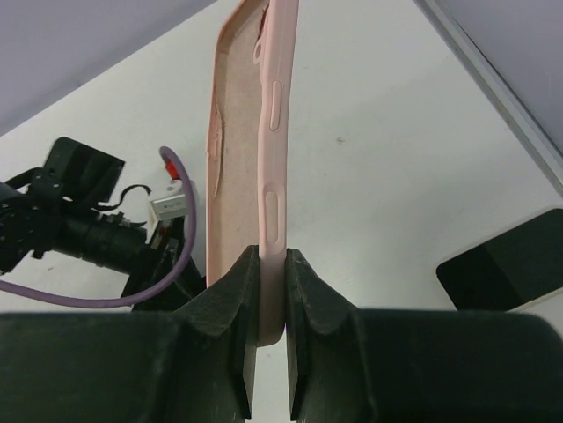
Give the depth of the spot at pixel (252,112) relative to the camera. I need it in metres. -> 0.159 m
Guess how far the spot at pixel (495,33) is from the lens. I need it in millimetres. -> 429 mm
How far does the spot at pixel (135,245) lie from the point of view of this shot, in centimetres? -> 37.7 cm
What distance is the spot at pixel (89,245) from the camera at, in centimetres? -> 36.2 cm
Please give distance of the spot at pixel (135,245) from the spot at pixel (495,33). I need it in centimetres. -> 50.4 cm
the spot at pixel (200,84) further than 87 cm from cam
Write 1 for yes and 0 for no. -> 0
